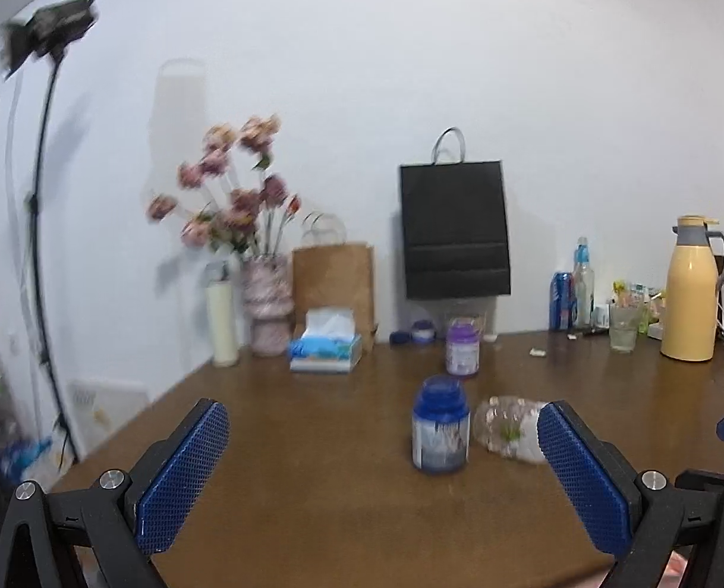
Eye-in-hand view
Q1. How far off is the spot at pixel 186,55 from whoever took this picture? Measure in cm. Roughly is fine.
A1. 89 centimeters

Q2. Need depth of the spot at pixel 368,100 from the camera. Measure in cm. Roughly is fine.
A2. 90 centimeters

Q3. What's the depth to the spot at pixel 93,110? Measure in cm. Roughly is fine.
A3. 92 centimeters

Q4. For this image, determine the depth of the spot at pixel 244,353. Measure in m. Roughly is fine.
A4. 0.91 meters

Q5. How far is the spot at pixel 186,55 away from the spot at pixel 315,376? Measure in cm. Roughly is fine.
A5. 106 centimeters

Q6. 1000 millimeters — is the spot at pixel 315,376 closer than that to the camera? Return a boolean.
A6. true

